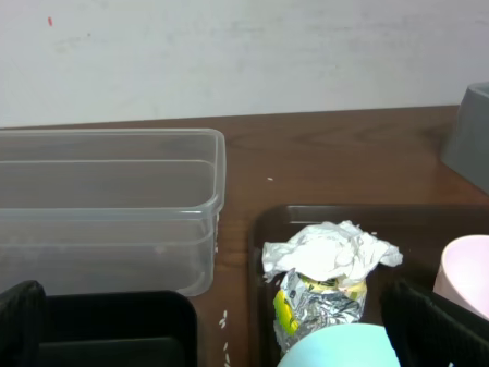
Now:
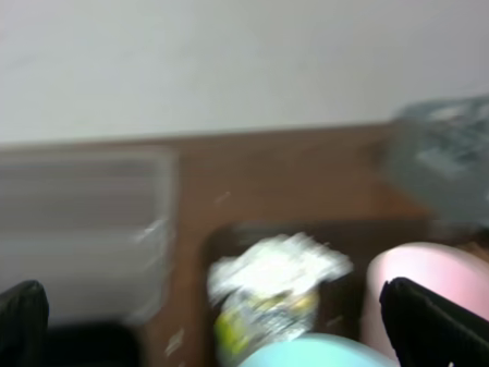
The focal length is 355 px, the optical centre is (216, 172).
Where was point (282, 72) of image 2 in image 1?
[337, 51]
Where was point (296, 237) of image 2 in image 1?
[349, 222]
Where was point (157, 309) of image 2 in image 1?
[209, 285]
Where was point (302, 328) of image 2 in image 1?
[357, 313]
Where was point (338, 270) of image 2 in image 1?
[394, 257]
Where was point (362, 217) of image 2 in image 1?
[420, 204]
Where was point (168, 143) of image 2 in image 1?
[216, 123]
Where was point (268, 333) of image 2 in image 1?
[322, 316]
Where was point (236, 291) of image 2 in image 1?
[291, 271]
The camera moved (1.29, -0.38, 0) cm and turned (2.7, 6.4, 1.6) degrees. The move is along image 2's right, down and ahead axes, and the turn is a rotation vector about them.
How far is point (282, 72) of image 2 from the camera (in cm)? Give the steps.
Same point in image 1: (337, 51)
Lens distortion: small
Corrected for the turn = (337, 51) rotated by (-2.7, -6.4, -1.6) degrees = (290, 70)
Parallax in x = 290 − 282 = 8 px, too small to triangulate
Estimated depth ≈ 60.3 cm
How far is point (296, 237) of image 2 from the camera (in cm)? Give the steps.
Same point in image 1: (349, 222)
Lens distortion: small
Corrected for the turn = (349, 222) rotated by (-2.7, -6.4, -1.6) degrees = (308, 234)
Parallax in x = 308 − 296 = 12 px
Pixels from centre = 308 − 216 = 92 px
Depth = (focal length × move right − pixels from centre × move ahead) ÷ parallax = (355 × 1.29 − 92 × 0) ÷ 12 = (457.95 − 0) ÷ 12 = 457.95 ÷ 12 = 38.2 cm
